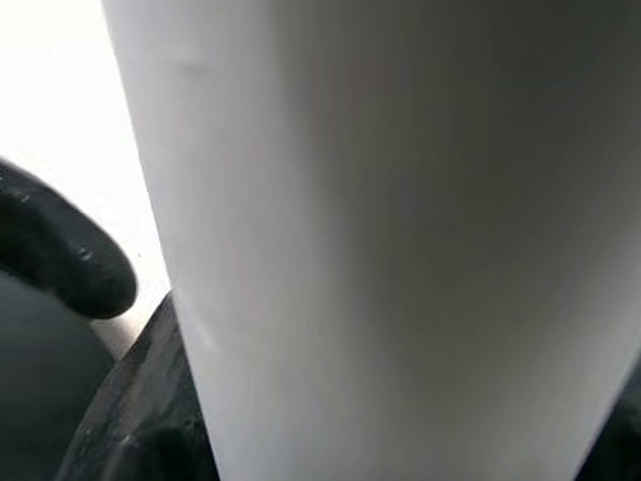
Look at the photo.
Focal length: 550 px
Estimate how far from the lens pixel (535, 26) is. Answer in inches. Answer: 1.7 inches.
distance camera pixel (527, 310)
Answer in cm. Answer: 5.6 centimeters.
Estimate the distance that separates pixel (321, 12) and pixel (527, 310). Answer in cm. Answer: 3.5 centimeters.
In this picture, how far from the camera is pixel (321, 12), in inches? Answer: 1.8 inches.
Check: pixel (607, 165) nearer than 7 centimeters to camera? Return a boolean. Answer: True
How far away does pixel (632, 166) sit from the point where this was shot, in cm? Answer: 5.0 centimeters.
